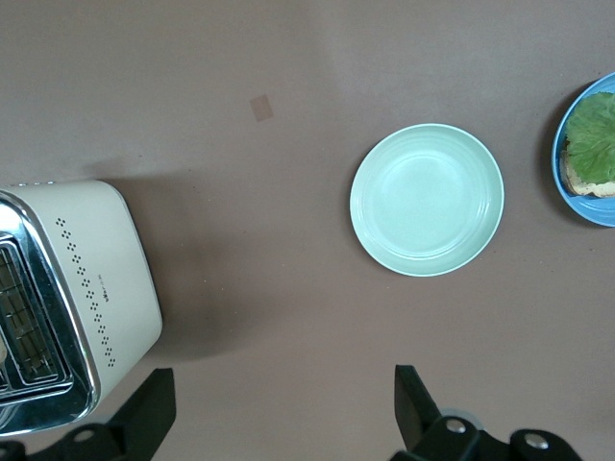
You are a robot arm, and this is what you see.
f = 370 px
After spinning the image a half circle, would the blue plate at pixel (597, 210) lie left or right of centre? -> Left.
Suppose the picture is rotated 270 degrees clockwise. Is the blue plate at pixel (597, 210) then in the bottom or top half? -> Top.
